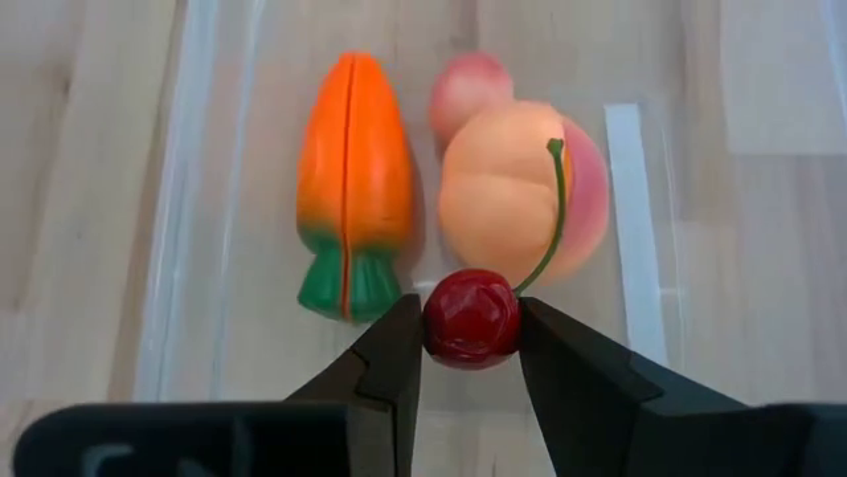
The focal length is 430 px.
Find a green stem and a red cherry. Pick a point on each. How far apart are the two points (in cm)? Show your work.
Green stem: at (557, 143), depth ≈ 11.5 cm
Red cherry: at (471, 312), depth ≈ 10.0 cm
Difference in the image plane ≈ 4.9 cm
Depth difference = 11.5 − 10.0 = 1.5 cm
Straight-line distance = √(difference in the image plane² + depth difference²) = √(4.9² + 1.5²) = 5.1 cm
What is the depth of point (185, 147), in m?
0.181
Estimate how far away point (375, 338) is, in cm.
7.9
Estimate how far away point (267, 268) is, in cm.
16.6
